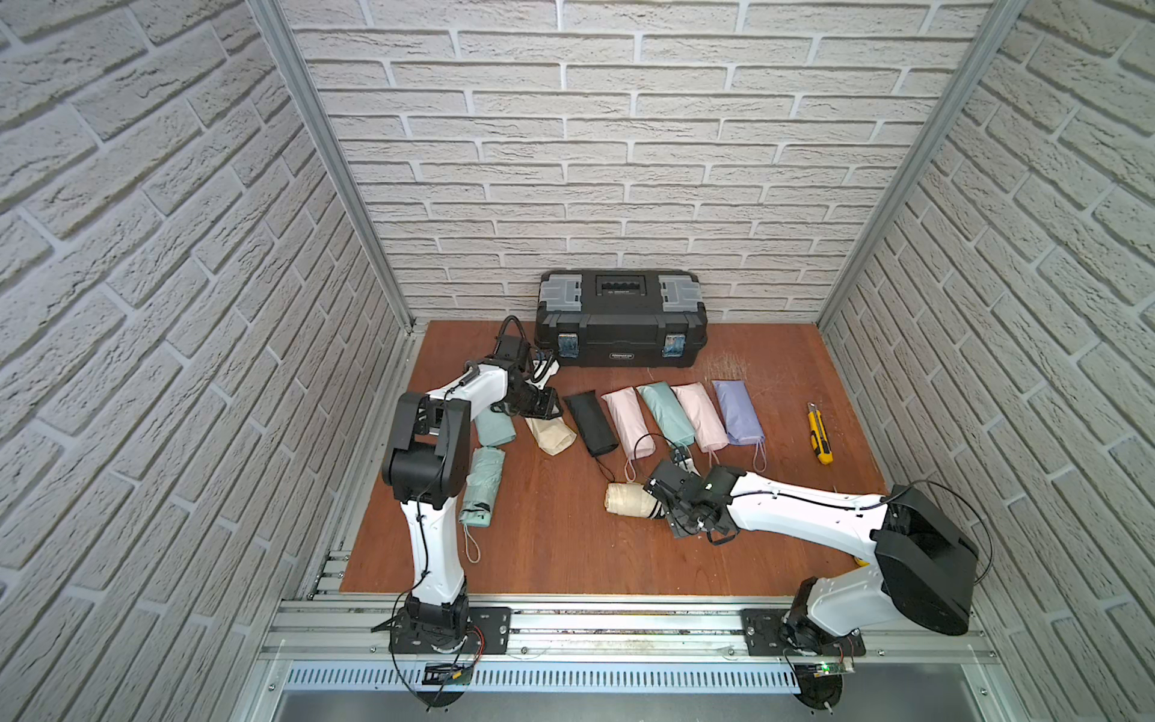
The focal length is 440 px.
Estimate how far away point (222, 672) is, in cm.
65.8
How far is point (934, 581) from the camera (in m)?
0.43
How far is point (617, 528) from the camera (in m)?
0.87
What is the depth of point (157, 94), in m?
0.54
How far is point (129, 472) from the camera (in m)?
0.51
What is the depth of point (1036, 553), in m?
0.66
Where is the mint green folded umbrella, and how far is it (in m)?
(486, 464), 0.910 m
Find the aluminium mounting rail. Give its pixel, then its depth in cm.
(559, 648), 74.4 cm
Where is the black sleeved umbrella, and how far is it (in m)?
(587, 411), 1.016 m
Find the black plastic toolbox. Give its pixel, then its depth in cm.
(583, 318), 99.9 cm
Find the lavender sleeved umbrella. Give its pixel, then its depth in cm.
(742, 425), 99.4 cm
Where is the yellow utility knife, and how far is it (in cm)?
(820, 440), 98.1 cm
